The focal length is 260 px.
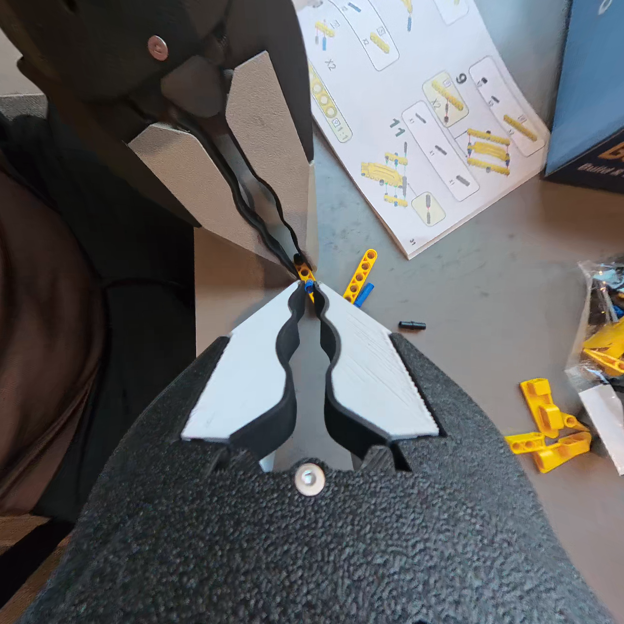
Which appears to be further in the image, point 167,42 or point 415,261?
point 415,261

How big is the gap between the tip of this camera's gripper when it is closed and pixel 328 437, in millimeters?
97

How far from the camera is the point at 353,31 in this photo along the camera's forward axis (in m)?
0.167

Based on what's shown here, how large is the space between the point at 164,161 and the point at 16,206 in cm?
22.2

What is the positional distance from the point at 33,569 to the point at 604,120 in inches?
25.29

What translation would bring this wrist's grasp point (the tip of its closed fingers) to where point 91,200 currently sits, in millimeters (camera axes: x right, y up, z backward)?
(-224, 100, -113)

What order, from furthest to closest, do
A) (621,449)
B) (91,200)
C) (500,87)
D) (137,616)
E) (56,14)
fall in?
(91,200) → (500,87) → (621,449) → (56,14) → (137,616)

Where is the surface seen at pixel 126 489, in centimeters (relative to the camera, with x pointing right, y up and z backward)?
(-3.8, -3.6, -5.3)

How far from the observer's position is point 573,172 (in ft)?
0.528

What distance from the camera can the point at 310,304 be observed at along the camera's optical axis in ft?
0.567

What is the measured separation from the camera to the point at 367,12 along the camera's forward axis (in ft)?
0.546

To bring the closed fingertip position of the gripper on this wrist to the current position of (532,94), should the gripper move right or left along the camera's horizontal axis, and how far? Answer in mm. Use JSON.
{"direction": "right", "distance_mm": 149}

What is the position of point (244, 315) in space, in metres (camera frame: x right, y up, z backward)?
(-0.044, -0.002, -0.173)

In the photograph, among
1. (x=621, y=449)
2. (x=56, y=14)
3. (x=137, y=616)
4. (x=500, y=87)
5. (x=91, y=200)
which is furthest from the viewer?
(x=91, y=200)

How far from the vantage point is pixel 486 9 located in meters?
0.179

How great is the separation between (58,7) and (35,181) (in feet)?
0.922

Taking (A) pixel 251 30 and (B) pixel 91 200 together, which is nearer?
(A) pixel 251 30

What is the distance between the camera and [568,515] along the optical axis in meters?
0.166

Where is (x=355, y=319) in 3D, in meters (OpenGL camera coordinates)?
(0.017, -0.003, -0.105)

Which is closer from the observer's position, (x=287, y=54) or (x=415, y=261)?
(x=287, y=54)

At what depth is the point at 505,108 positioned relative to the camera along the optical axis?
17.5 cm

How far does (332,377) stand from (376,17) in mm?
228

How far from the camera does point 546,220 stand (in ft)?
0.571

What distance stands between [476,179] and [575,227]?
0.238ft

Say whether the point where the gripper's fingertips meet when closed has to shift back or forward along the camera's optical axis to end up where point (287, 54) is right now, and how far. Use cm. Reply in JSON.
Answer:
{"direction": "back", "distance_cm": 5.8}

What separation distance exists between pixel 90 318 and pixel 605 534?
426mm

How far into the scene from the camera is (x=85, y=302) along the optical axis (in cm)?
24.5
